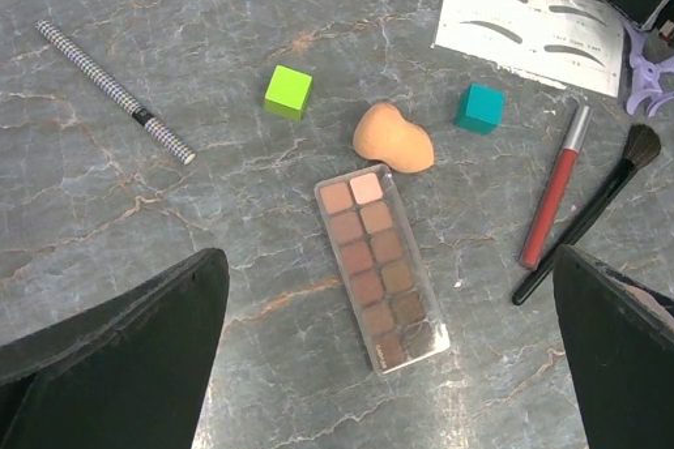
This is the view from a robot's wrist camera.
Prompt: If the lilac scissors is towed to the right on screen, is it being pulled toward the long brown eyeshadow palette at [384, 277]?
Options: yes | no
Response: no

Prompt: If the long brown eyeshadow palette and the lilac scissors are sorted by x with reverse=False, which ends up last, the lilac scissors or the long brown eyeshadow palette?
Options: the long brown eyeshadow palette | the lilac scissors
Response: the lilac scissors

